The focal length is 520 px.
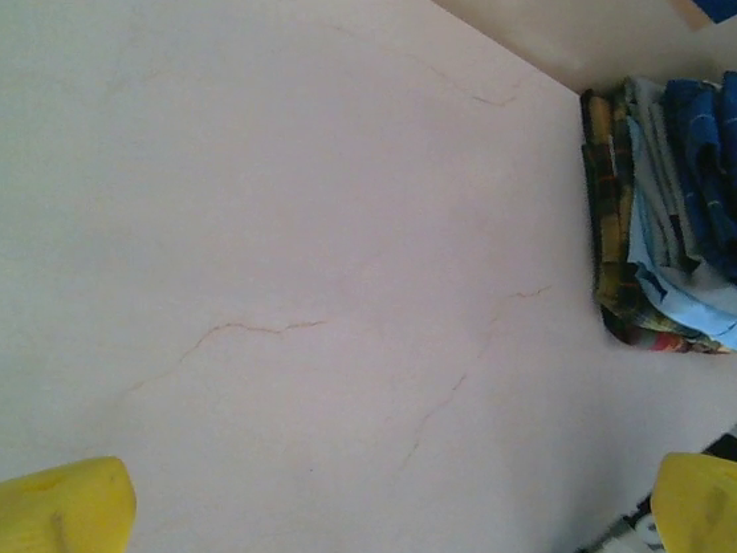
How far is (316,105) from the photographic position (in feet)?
1.148

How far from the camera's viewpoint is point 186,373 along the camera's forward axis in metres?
0.276

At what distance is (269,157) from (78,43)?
11.3 centimetres

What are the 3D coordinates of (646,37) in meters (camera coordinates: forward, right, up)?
(0.464, 0.250, 0.215)

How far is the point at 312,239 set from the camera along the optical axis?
33.3 cm

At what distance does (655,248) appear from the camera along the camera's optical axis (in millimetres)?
447

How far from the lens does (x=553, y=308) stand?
1.503 ft

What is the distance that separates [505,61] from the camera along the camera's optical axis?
473mm

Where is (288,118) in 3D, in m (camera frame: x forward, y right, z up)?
(0.337, -0.051, 0.101)

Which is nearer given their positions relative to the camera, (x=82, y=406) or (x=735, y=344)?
(x=82, y=406)

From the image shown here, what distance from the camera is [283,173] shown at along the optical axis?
1.078ft

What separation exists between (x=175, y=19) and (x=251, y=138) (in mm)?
78

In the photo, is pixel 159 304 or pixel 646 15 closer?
pixel 159 304

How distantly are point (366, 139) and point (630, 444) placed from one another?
0.385 meters

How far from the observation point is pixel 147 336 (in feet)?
0.882

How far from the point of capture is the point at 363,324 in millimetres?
344

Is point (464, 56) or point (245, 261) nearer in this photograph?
point (245, 261)

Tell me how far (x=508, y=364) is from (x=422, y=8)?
0.295 metres

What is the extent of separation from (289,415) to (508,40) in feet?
1.266

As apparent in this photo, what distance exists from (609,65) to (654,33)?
49 millimetres

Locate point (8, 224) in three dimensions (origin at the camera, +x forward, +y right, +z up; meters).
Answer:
(0.243, -0.166, 0.024)
